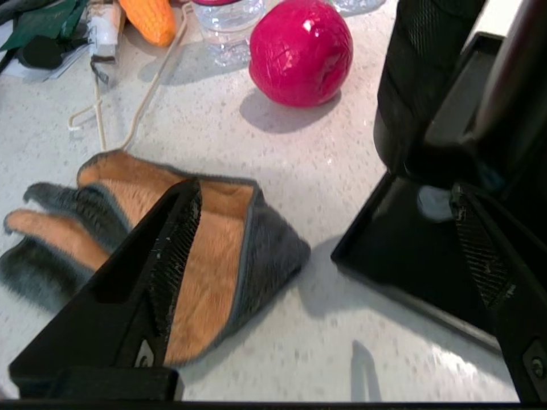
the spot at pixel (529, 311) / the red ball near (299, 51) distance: 22.3 cm.
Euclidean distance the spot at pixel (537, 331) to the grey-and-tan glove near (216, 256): 15.7 cm.
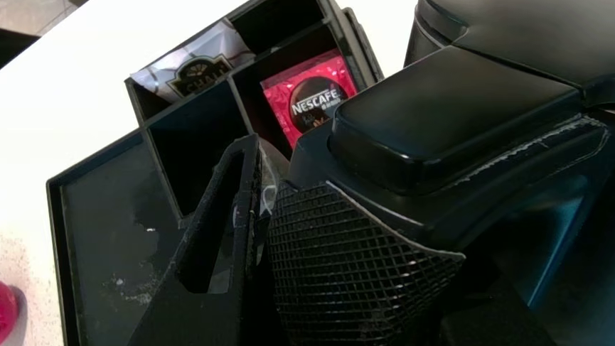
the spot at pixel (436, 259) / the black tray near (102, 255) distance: 43.6 cm.
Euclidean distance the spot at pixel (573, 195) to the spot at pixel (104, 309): 43.3 cm.
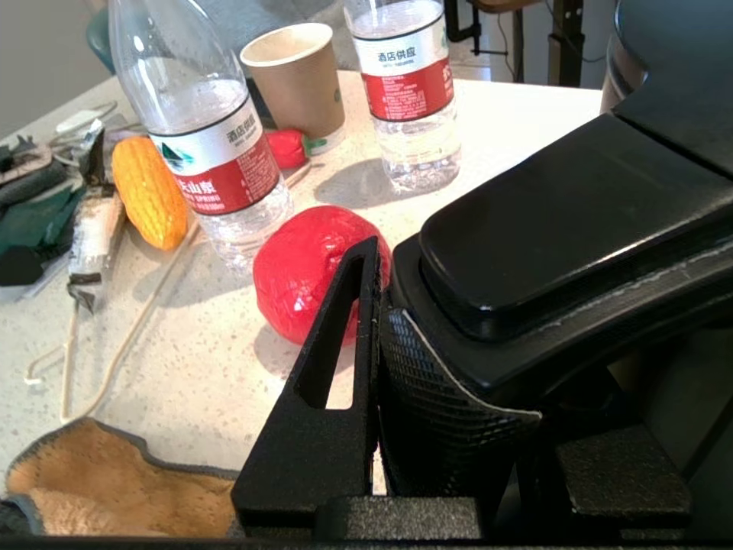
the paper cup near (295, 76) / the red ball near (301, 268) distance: 22.7 cm.
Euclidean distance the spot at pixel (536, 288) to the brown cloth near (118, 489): 23.8 cm.
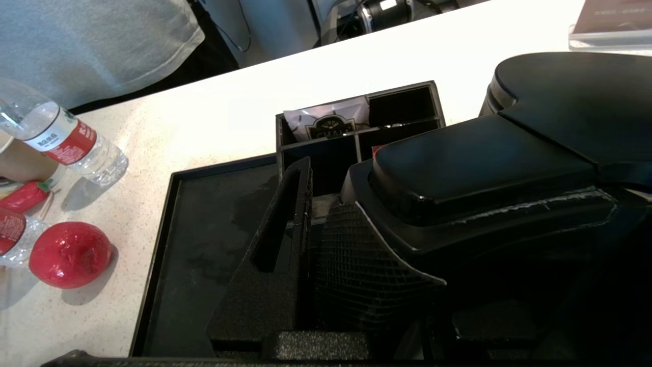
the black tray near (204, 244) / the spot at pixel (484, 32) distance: 48.1 cm.
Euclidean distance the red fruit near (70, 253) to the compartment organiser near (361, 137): 35.6 cm.
